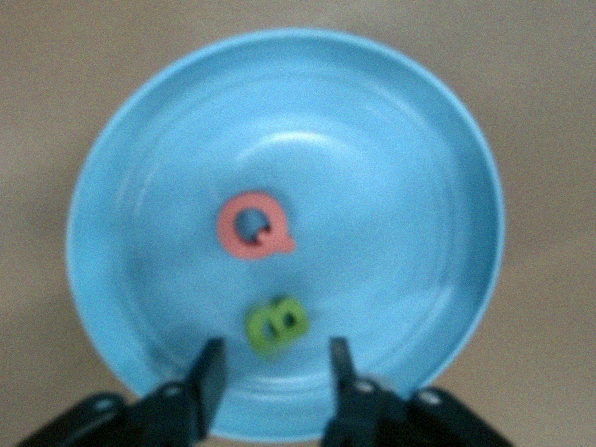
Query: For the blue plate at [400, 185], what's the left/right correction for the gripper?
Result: 2.4 inches right
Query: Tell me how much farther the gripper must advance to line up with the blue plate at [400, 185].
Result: approx. 0.9 inches
